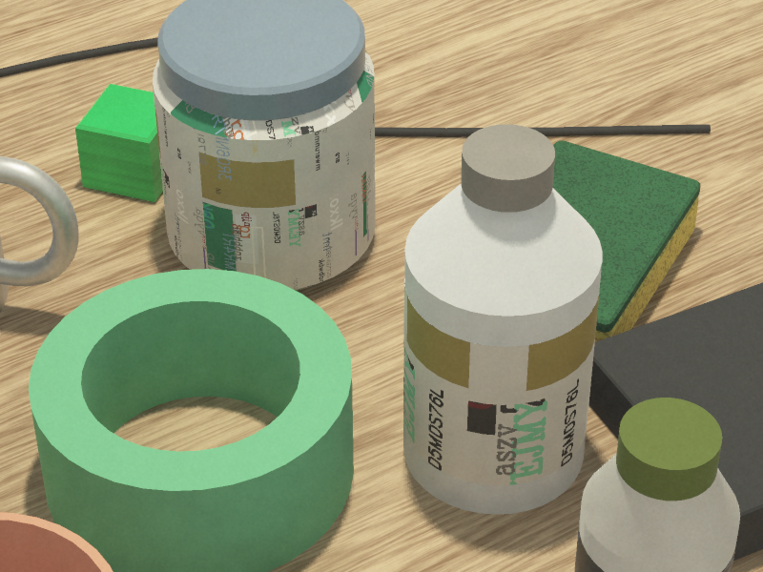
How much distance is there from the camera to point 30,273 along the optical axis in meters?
0.742

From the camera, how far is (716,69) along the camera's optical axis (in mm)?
891

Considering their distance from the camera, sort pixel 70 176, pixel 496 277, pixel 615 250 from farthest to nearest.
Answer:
pixel 70 176
pixel 615 250
pixel 496 277

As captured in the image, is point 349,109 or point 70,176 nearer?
point 349,109

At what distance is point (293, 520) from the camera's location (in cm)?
65.3

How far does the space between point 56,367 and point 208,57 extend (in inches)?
5.29

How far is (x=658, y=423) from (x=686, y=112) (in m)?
0.327

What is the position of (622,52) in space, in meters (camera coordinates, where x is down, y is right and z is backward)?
(-0.110, 0.113, -0.902)

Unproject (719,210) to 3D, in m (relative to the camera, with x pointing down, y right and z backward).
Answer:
(-0.032, 0.143, -0.811)

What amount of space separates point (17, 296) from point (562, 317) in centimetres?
25.1

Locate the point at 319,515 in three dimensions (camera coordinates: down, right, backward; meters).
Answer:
(0.080, -0.021, -0.665)

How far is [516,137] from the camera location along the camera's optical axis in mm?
623

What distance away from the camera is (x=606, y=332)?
2.370ft

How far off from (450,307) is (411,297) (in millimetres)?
22

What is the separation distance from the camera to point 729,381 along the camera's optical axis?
696 mm

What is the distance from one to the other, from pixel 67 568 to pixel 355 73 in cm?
24.2

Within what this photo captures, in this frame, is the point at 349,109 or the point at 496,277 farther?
the point at 349,109

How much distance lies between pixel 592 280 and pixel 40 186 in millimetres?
215

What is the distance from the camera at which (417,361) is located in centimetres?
65.5

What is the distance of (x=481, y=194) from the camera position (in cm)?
61.3

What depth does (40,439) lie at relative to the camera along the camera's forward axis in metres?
0.651

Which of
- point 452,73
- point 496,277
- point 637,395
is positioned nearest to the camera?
point 496,277
